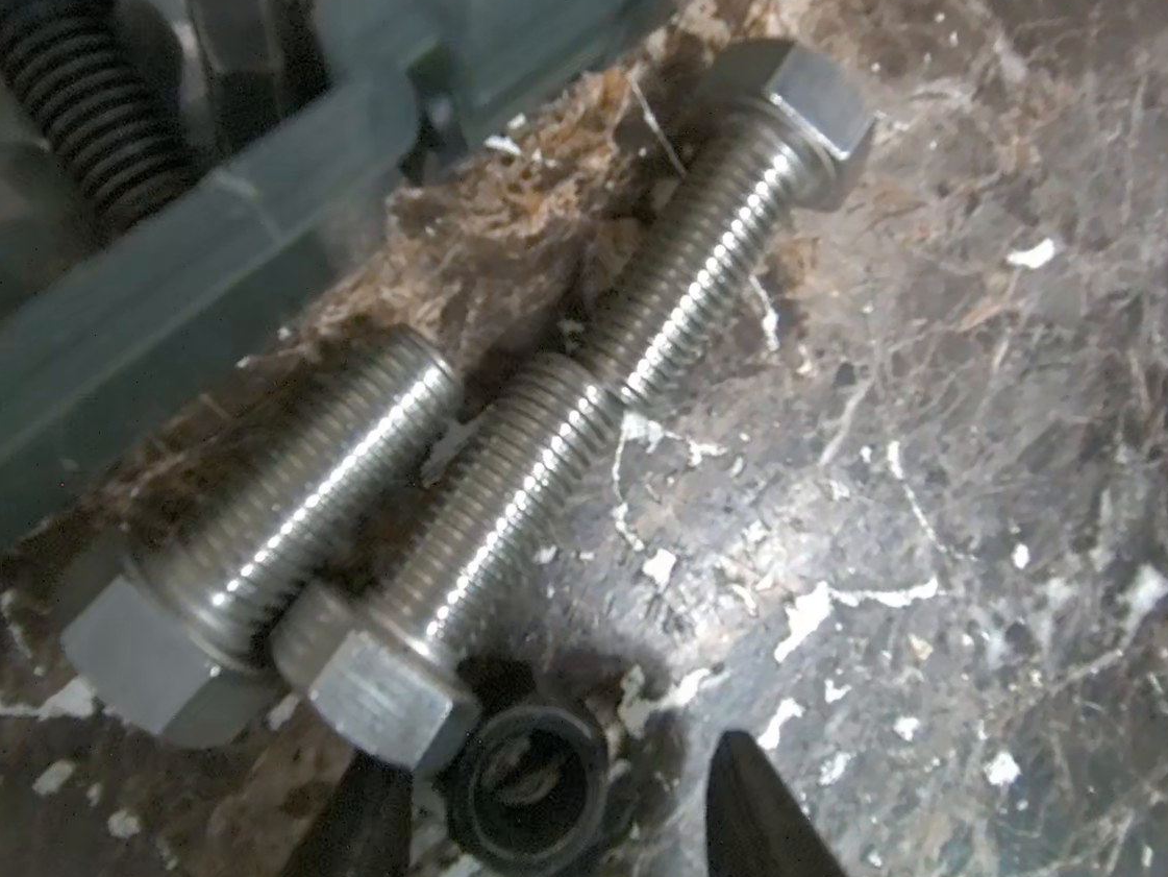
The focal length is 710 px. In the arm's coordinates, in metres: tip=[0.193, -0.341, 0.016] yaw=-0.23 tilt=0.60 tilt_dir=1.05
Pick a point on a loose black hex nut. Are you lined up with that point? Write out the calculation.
Loose black hex nut: pixel (529, 795)
Spot straight below the gripper: (549, 774)
Error right in the picture ≈ -0.002 m
Error up in the picture ≈ -0.005 m
Picture right, in the arm's axes = (cos(yaw), sin(yaw)) = (cos(-0.23), sin(-0.23)) = (0.974, -0.228)
Picture up, in the arm's axes = (-sin(yaw), cos(yaw)) = (0.228, 0.974)
Move = error right · picture right + error up · picture up = -0.002 · (0.974, -0.228) + (-0.005) · (0.228, 0.974) = (-0.003, -0.004) m
New position = tip + move = (0.193, -0.341) + (-0.003, -0.004) = (0.190, -0.345) m
Distance to move = √((-0.003)² + (-0.004)²) = 0.005 m
Lined up (within 0.02 m)? 0.005 < 0.02, so yes
